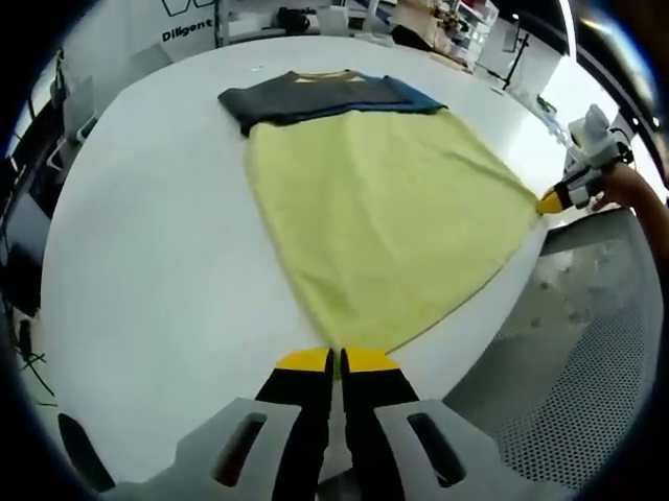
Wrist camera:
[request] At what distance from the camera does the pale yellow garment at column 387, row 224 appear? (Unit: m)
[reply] 0.170
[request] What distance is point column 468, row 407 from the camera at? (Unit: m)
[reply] 0.108
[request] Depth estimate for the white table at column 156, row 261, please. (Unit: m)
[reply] 0.127
